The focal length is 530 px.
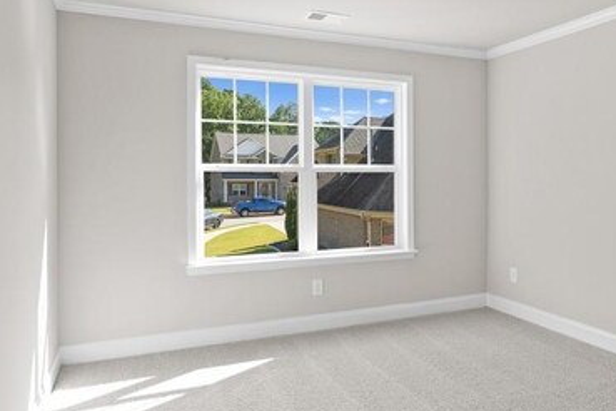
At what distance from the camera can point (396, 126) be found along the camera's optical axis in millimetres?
4775

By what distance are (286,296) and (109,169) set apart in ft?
5.43

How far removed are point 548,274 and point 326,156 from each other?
2.11m

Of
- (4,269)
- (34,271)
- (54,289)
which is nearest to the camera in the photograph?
(4,269)

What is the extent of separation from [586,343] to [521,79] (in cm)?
225

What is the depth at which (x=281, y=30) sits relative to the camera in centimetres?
419

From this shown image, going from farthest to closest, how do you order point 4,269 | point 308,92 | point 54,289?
1. point 308,92
2. point 54,289
3. point 4,269

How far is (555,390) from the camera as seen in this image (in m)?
3.13

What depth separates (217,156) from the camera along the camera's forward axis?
4.20 m

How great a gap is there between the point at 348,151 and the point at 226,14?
1529 mm

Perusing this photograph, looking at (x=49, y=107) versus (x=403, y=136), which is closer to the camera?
(x=49, y=107)

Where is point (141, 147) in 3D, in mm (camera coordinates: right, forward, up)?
(-1189, 3903, 419)

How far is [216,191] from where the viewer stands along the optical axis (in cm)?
425

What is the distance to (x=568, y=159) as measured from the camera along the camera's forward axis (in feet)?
13.3

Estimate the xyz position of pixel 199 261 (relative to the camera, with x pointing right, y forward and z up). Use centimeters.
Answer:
(-81, 413, -42)

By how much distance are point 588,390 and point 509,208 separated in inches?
77.1

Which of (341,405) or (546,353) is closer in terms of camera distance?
(341,405)

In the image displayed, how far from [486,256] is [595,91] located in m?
1.88

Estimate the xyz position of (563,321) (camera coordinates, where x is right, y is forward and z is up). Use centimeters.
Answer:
(206, 416, -93)

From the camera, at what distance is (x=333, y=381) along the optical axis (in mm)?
3362

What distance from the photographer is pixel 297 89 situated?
4.42 m

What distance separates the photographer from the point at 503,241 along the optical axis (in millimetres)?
4812

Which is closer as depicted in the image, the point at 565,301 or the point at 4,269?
the point at 4,269
